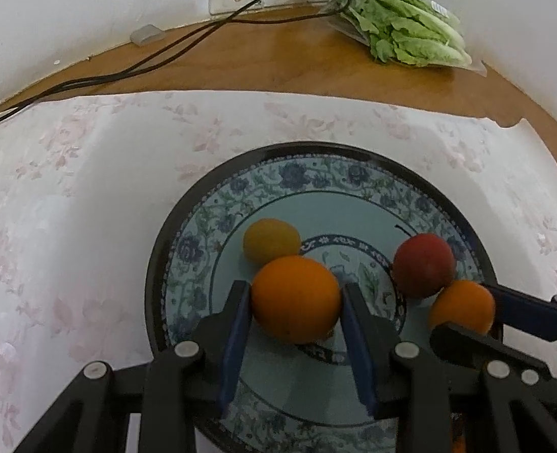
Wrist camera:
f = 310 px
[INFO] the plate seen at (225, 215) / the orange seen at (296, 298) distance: 6.7 cm.
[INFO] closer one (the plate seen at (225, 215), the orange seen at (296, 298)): The orange.
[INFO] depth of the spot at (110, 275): 13.8 cm.
